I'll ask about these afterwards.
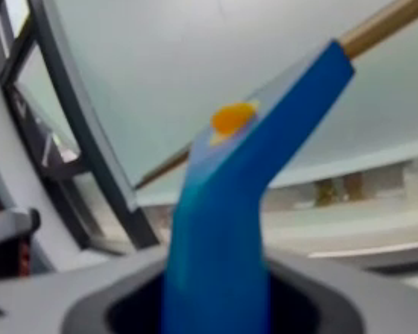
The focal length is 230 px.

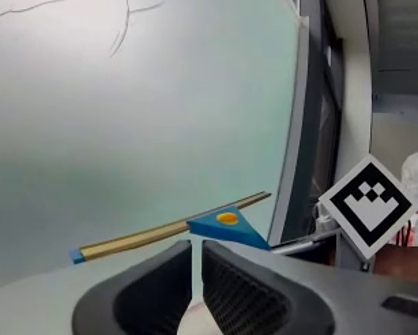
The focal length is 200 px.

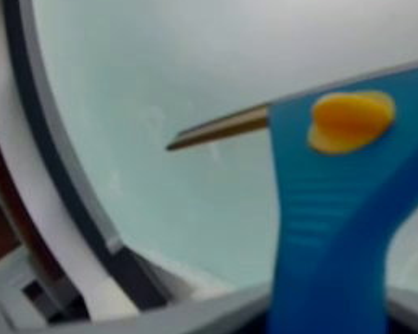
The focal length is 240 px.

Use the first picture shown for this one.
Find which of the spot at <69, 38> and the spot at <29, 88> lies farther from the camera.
spot at <29, 88>
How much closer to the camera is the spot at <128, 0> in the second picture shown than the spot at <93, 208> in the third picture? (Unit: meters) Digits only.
0.696
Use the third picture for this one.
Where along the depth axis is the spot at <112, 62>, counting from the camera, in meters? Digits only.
0.280
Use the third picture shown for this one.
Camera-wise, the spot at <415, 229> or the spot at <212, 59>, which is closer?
spot at <415, 229>
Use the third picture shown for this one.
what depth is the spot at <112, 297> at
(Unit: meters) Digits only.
1.409
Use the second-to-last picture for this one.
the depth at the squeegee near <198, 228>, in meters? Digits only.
0.236
